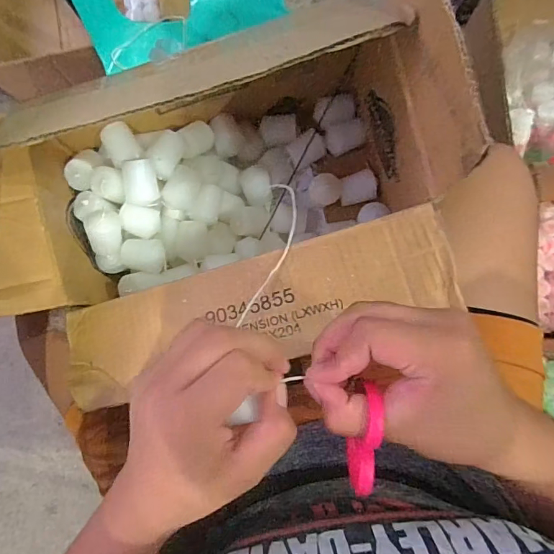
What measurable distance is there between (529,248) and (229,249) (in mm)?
315

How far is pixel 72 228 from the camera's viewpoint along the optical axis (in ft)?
1.44

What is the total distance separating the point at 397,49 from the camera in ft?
1.26

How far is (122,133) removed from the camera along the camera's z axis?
18.51 inches

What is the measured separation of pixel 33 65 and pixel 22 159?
0.73m

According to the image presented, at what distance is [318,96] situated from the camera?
543mm

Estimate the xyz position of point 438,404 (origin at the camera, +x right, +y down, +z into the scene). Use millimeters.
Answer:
(76, 62, 210)

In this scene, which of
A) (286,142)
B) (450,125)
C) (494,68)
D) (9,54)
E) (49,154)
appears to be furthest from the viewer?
(9,54)

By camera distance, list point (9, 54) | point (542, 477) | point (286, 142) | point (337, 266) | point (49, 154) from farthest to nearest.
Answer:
point (9, 54), point (286, 142), point (49, 154), point (337, 266), point (542, 477)

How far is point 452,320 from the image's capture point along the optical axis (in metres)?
0.21

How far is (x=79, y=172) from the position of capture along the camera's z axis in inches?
18.01

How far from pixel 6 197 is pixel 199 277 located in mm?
198

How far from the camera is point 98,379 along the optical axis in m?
0.36

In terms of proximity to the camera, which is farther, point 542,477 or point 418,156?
point 418,156

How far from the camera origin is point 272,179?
21.86 inches

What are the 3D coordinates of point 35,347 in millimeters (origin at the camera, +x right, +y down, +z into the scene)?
(-293, 85, 473)

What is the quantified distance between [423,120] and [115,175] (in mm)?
312

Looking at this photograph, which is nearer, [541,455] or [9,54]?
[541,455]

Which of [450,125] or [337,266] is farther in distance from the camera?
[337,266]

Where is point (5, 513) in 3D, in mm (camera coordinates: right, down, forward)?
(-663, 579, 929)

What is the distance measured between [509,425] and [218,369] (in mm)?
149

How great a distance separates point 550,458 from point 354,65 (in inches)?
17.59

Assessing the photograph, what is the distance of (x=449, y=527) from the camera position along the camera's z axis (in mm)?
247
